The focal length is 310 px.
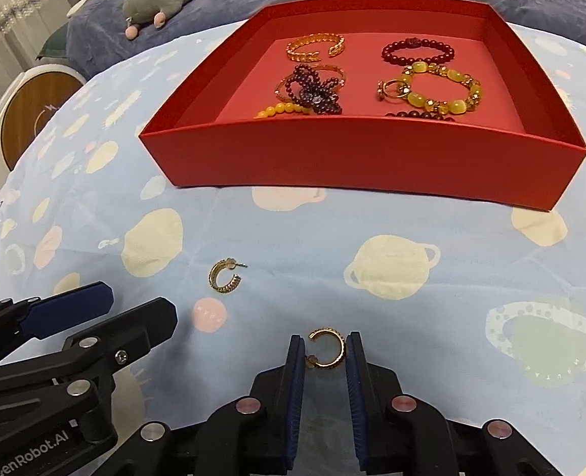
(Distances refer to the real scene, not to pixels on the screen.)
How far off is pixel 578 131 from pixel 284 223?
16.3 centimetres

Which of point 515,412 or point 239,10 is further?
point 239,10

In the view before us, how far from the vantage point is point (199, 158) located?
175 mm

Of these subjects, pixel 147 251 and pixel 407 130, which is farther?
pixel 147 251

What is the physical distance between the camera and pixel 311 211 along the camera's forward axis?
0.550ft

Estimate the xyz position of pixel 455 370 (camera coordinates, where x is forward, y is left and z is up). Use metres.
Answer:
(0.108, -0.066, -0.054)

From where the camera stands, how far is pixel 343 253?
5.91 inches

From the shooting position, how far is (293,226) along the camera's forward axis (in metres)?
0.166

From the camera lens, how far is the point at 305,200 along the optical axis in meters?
0.173

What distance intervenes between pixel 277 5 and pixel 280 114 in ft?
0.573

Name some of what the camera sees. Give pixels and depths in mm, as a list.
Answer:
- red tray (360, 166): 151 mm

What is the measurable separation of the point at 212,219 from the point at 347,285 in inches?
3.57

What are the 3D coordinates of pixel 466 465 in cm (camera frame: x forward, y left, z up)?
(5.1, -4.0, -5.3)

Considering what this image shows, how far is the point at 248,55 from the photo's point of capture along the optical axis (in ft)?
0.894

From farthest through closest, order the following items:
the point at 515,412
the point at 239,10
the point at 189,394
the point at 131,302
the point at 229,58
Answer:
1. the point at 239,10
2. the point at 229,58
3. the point at 131,302
4. the point at 189,394
5. the point at 515,412

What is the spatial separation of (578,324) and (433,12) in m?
0.310

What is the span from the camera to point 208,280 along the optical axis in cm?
16.2

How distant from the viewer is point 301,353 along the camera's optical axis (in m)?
0.107
